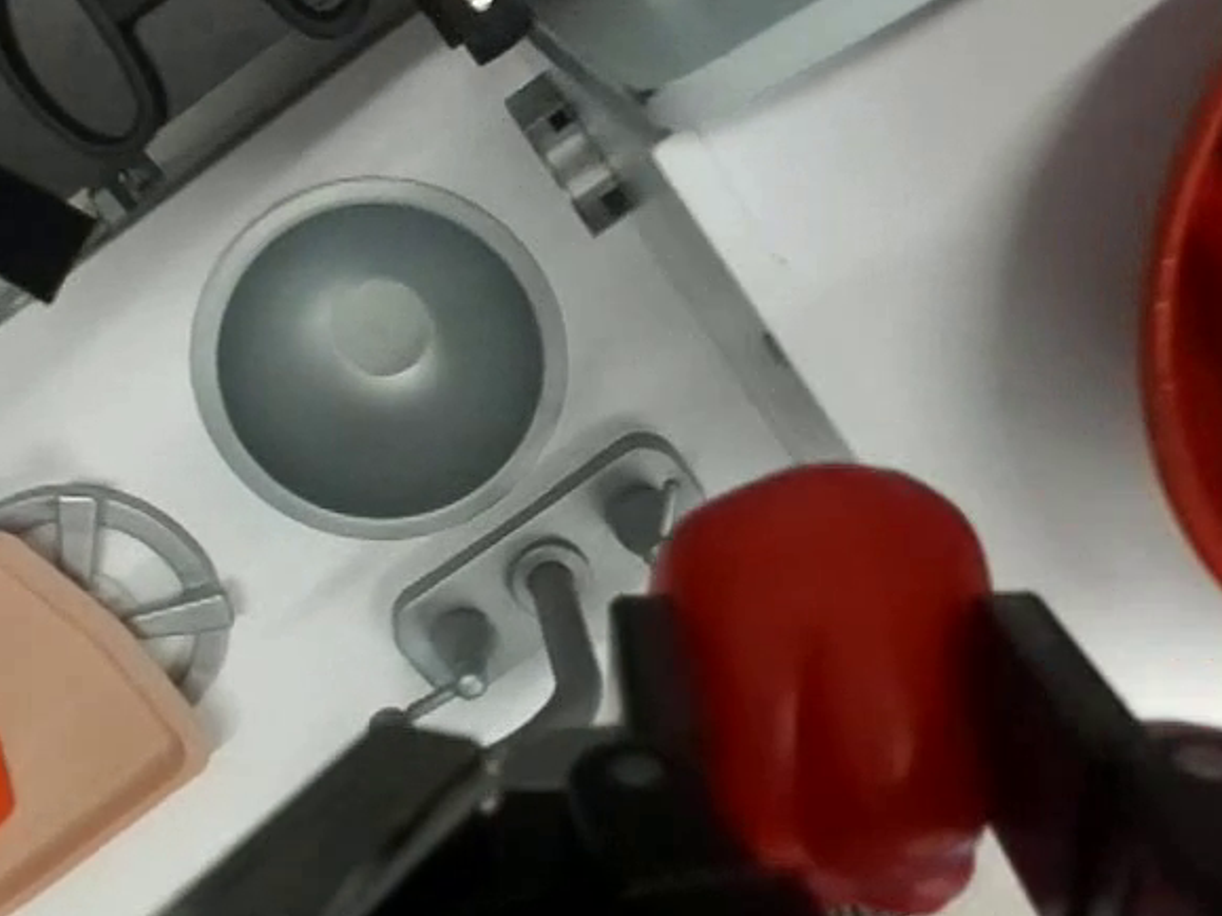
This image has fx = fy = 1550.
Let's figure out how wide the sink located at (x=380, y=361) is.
16.1 cm
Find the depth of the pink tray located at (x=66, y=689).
69.9 cm
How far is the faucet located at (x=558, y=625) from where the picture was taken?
66.0 cm
